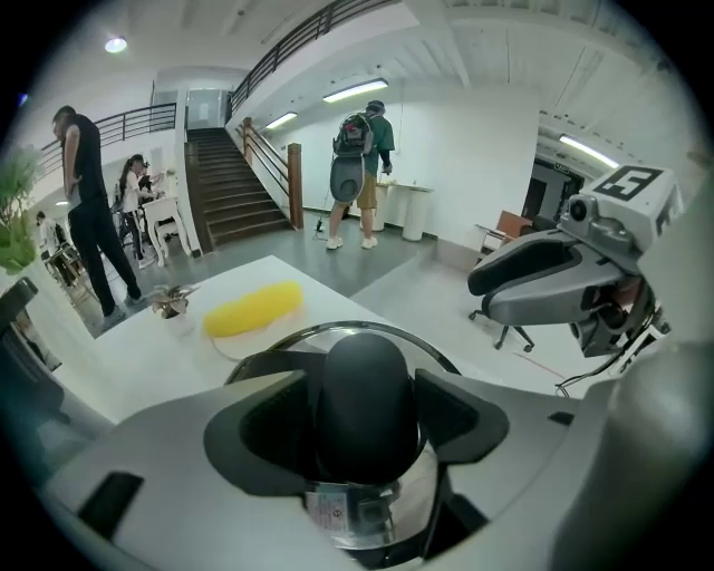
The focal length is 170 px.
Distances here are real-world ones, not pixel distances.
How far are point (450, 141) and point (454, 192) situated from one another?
75.3 cm

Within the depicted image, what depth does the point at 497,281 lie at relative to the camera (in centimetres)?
12.4

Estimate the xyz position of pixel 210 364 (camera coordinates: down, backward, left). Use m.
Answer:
(0.101, -0.171, 0.200)

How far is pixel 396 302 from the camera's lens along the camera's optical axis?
1576 millimetres

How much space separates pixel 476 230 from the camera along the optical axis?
2047mm

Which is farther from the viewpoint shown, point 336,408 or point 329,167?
point 329,167

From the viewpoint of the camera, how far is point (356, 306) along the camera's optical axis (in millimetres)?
310

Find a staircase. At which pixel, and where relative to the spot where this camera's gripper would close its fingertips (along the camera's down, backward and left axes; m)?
(229, 189), offset (-1.721, -2.049, 2.181)

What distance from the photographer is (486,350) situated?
44.29 inches

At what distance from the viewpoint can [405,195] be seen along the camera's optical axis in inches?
95.87

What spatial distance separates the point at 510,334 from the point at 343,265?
67.71 inches

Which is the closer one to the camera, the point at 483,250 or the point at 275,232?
the point at 483,250

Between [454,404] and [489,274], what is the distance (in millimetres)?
109

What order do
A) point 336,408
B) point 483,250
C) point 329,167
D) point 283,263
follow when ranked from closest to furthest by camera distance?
point 336,408, point 283,263, point 483,250, point 329,167

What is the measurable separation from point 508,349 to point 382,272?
130.0 cm

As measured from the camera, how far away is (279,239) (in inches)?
81.01

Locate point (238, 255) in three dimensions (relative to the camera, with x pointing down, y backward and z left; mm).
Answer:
(-362, -1609, 1336)

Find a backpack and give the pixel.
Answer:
(360, 167)

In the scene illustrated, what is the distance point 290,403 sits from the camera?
3.18 inches
